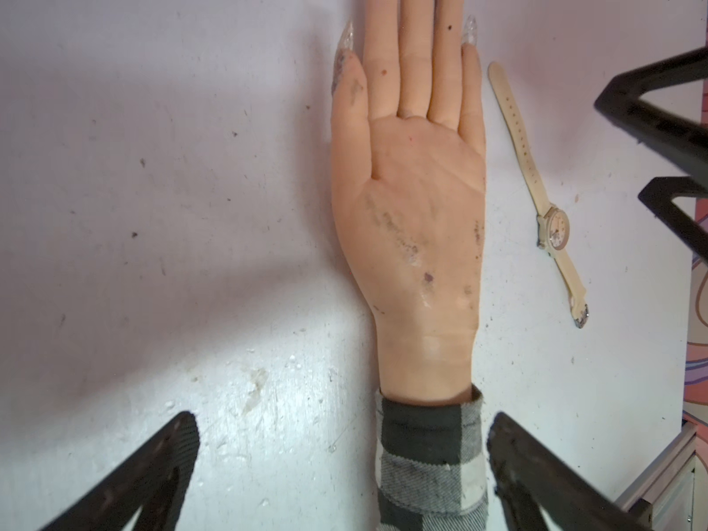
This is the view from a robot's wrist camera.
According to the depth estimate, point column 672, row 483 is 44 cm from the camera.
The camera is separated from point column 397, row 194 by 13 cm.
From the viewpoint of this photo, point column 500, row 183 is 21 cm away.
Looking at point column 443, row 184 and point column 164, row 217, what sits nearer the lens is point column 164, row 217.
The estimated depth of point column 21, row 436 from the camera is 9 cm.
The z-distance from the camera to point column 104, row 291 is 10 cm.
